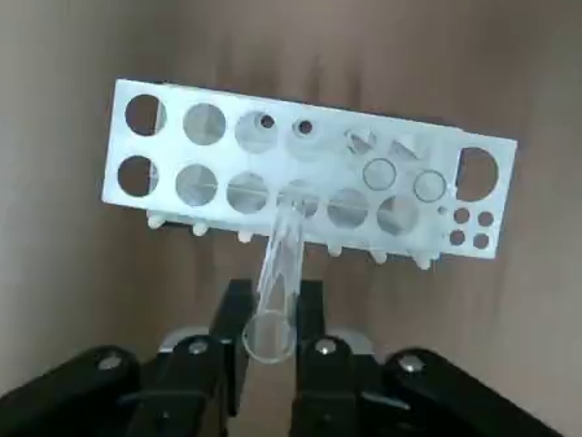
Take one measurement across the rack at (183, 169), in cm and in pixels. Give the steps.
Actual span ≈ 22.1 cm
Edge pixels: (107, 147), (505, 207)
Span in pixels = √((505 - 107)² + (207 - 147)²) = 402 px
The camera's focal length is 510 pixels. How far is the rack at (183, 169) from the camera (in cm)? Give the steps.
Distance from the camera = focal length × actual span / span in pixels = 510 × 22.1 / 402 = 28.0 cm
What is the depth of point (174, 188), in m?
0.27
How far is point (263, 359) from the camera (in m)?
0.13
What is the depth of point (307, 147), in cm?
27.6
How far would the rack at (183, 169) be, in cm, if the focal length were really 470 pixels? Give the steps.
Distance from the camera = focal length × actual span / span in pixels = 470 × 22.1 / 402 = 25.8 cm
